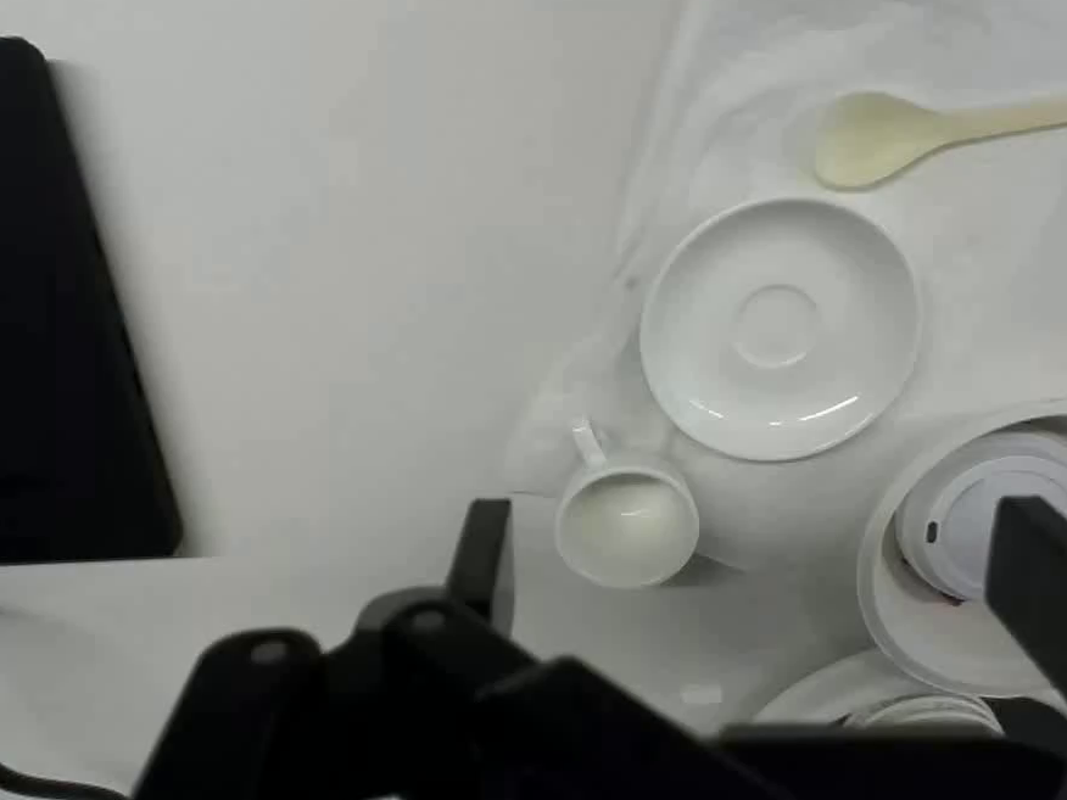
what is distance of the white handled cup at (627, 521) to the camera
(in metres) roughly 0.425 meters
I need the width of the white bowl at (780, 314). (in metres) roughly 0.119 meters
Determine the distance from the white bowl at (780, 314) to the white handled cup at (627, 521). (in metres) roughly 0.120 meters
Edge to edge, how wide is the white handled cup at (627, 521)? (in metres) roughly 0.061 meters
